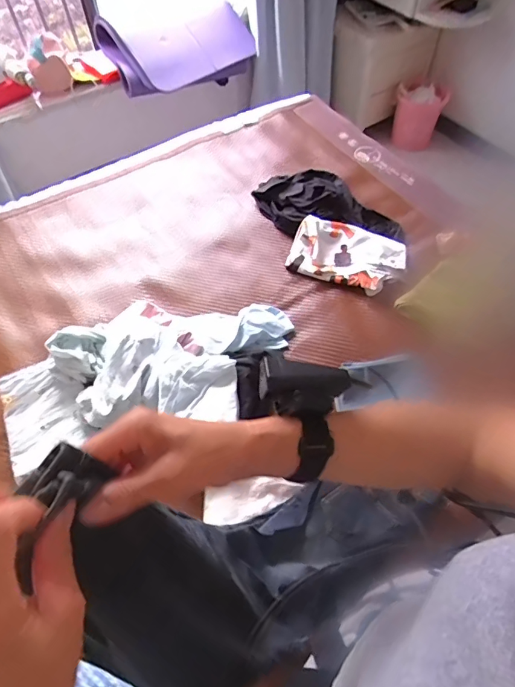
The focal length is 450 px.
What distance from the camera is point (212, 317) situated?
1129 mm

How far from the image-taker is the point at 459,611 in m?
0.219

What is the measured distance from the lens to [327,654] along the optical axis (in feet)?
1.323

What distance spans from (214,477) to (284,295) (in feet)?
2.984

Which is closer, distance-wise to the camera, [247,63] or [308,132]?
[308,132]

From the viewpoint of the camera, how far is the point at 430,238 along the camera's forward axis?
1.251m

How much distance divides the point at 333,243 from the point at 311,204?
160 millimetres

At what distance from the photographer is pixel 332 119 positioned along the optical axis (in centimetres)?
148.5

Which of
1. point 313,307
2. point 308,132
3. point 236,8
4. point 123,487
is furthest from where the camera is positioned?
point 236,8

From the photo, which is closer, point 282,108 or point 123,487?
point 123,487

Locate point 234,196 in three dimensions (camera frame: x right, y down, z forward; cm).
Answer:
(-6.8, -44.2, 135.8)

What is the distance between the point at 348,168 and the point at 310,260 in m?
0.410

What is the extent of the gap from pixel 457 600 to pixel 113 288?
3.677ft

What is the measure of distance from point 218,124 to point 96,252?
1.987ft

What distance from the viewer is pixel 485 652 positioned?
19.7cm

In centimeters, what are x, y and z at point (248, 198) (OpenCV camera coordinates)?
(-2.7, -43.0, 134.2)

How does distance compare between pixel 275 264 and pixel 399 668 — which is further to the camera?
pixel 275 264

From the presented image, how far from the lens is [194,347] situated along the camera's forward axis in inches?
41.50

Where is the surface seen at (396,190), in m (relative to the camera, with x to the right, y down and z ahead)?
(0.441, -0.485, 1.417)

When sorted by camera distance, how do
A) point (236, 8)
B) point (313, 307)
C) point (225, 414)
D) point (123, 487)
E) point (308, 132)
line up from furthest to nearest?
point (236, 8), point (308, 132), point (313, 307), point (225, 414), point (123, 487)

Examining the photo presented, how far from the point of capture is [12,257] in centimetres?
126.2

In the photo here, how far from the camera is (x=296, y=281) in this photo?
3.930 feet

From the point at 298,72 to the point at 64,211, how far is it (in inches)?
47.63
